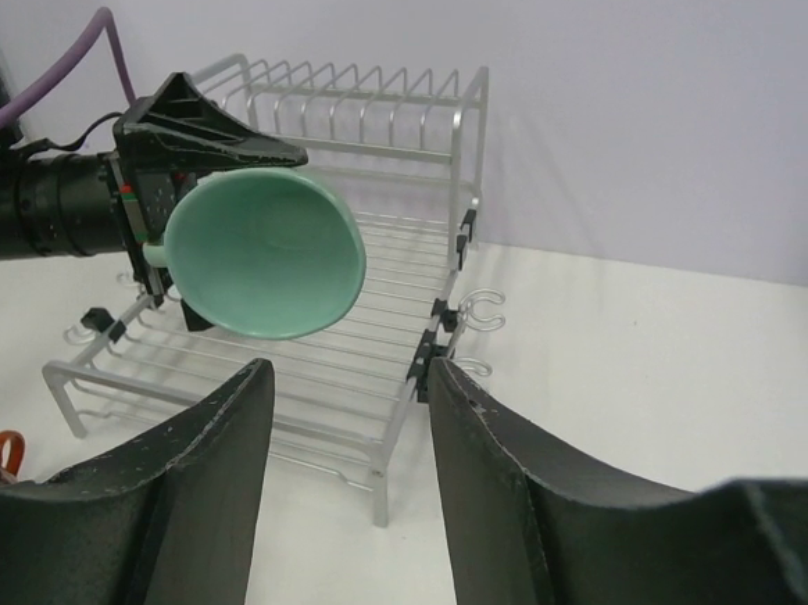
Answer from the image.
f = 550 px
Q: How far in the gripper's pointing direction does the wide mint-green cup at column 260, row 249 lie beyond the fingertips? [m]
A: 0.114 m ahead.
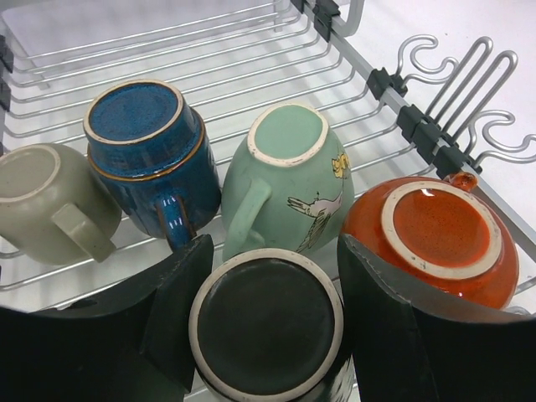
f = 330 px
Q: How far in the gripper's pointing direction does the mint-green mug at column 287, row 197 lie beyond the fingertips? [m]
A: 0.030 m ahead.
